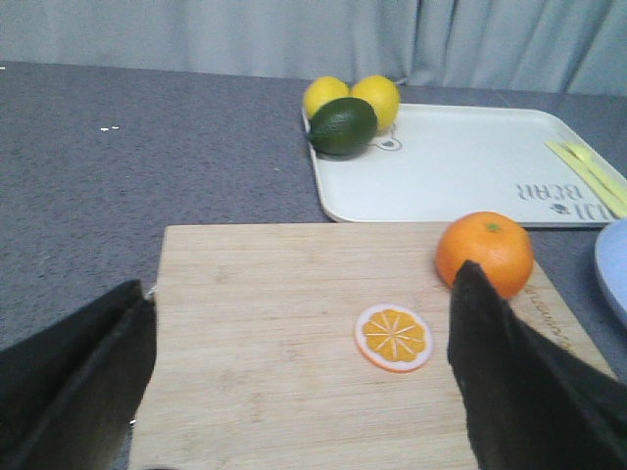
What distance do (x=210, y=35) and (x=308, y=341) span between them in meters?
0.509

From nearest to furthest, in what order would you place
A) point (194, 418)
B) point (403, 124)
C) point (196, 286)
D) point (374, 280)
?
point (194, 418)
point (196, 286)
point (374, 280)
point (403, 124)

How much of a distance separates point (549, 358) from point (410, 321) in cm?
29.8

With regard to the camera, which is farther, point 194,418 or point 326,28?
point 326,28

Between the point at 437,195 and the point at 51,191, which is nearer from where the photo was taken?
the point at 51,191

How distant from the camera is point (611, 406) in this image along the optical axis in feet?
0.215

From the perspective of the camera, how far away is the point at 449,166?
1.920 ft

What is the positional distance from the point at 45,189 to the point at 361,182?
12.53 inches

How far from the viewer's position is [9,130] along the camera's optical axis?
53.5 centimetres

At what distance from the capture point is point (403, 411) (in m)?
0.312

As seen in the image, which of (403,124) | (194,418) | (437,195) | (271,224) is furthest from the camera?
(403,124)

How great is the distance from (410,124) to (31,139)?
464 millimetres

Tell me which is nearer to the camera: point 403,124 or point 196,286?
point 196,286

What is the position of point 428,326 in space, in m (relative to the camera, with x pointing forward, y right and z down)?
(0.369, 0.088, 0.087)

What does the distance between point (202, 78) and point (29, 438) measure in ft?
2.250

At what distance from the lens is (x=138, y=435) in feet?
0.923

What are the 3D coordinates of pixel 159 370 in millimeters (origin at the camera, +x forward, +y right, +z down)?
(314, -101, 102)

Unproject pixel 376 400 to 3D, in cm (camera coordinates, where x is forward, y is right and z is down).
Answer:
(31.5, 4.1, 12.2)

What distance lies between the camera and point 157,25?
0.669 metres

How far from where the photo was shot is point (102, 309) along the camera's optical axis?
0.087 m

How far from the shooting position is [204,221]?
45.4 cm

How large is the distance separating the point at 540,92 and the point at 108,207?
707 millimetres

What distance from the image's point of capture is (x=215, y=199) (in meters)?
0.482
